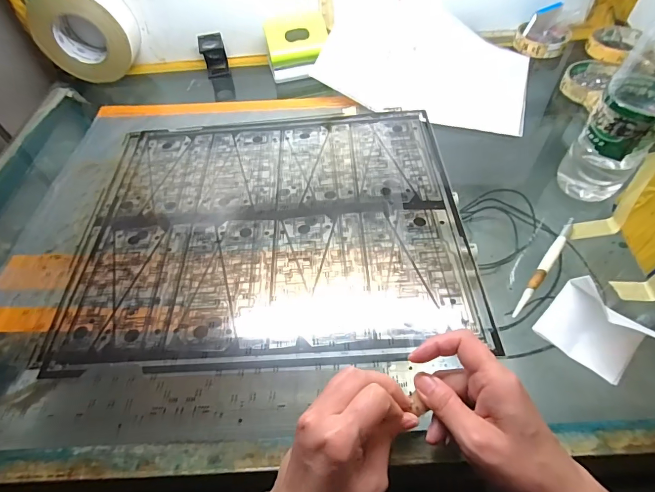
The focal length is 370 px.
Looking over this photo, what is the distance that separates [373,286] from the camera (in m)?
0.366

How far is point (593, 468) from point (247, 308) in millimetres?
826

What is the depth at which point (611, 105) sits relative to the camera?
345mm

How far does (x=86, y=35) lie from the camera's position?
626 millimetres

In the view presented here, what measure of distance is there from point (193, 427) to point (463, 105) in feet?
1.729

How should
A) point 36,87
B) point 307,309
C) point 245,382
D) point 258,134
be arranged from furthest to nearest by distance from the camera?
point 36,87 > point 258,134 > point 307,309 > point 245,382

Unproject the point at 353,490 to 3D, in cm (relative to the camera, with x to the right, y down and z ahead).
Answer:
(1.7, 15.7, 23.8)

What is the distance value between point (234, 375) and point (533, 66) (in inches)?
26.42

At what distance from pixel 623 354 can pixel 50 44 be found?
853 millimetres

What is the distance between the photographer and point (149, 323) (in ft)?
1.171

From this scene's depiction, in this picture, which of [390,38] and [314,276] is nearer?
[314,276]

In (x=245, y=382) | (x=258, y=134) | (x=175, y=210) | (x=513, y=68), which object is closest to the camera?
(x=245, y=382)

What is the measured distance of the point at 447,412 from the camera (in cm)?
25.6

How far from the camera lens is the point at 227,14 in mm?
625

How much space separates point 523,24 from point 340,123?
38.1cm

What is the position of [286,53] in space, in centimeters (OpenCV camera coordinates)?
(-6.7, -31.1, 59.9)

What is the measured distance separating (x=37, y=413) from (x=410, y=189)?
565mm

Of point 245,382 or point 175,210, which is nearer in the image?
point 245,382

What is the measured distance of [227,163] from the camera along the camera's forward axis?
19.43 inches

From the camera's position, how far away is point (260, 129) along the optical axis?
1.757 feet

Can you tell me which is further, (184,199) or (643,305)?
(184,199)

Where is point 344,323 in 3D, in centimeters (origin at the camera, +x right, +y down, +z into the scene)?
(1.6, 7.2, 34.6)

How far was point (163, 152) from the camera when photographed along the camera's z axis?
0.516m
